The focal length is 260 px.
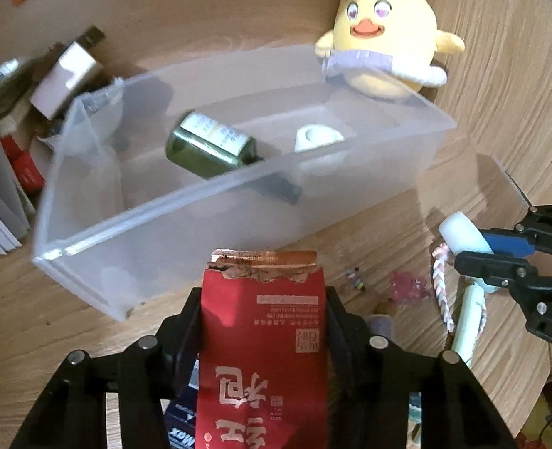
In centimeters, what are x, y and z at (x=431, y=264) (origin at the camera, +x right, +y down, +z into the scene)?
(11.3, 2.8, 15.9)

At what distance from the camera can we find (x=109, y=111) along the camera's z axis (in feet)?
0.545

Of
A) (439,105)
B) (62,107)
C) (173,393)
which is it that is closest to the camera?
(173,393)

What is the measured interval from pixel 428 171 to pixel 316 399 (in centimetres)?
23.0

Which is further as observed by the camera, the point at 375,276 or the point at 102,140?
the point at 102,140

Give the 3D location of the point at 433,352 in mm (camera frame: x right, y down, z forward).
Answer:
(99, 78, 122)

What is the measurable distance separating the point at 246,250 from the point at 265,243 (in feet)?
0.040

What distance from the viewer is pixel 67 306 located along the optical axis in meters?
0.125

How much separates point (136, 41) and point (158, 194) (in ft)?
0.666

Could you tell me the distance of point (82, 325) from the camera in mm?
119

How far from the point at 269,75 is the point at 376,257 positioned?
19.2cm

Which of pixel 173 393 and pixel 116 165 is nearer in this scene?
pixel 173 393

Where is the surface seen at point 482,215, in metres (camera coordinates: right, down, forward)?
(0.206, -0.010, 0.192)

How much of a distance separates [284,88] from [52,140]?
0.779 ft

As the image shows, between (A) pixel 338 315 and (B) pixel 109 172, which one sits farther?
(B) pixel 109 172

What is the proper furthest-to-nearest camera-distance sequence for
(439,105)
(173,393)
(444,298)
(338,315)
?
1. (439,105)
2. (444,298)
3. (338,315)
4. (173,393)

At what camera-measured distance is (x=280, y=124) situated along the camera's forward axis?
0.248 metres

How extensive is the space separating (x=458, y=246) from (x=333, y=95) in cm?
20.7

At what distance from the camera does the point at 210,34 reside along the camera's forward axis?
248mm

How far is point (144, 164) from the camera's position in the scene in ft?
0.673

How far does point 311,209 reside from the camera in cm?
14.3

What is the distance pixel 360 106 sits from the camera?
0.229 m

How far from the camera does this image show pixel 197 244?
11.4 centimetres
